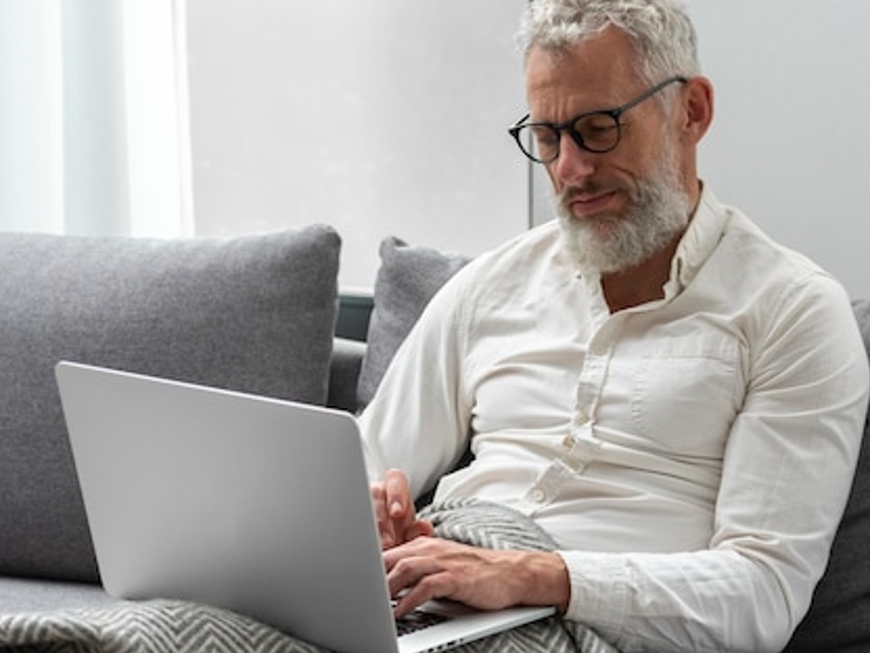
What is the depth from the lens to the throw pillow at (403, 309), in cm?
240.2
